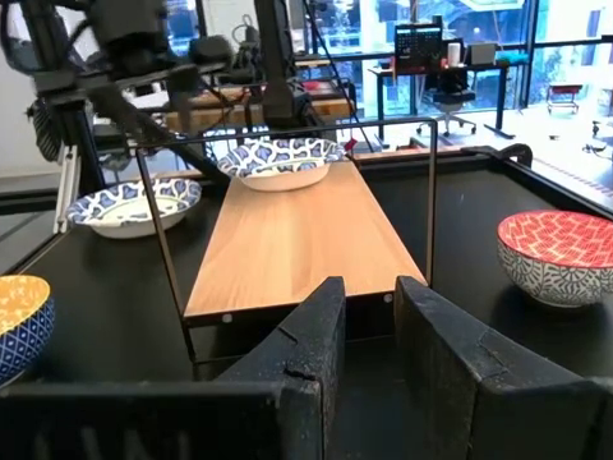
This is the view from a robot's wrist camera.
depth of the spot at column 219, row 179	79.9 cm.
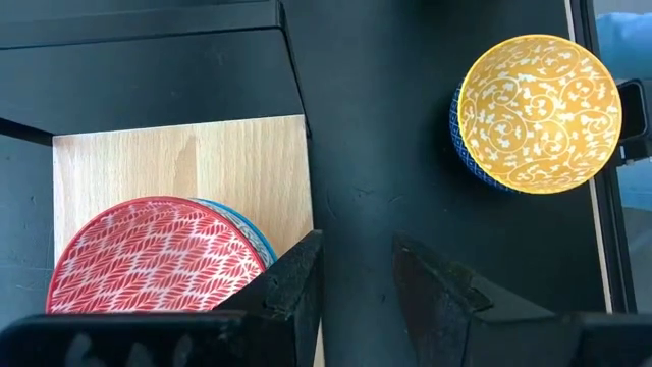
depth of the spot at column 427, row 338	7.7 cm.
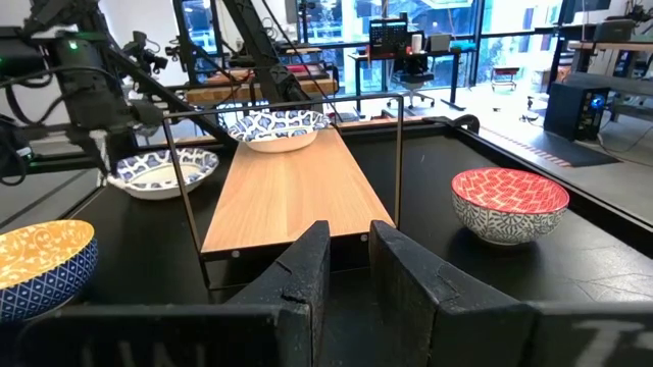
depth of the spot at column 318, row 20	359.1 cm.
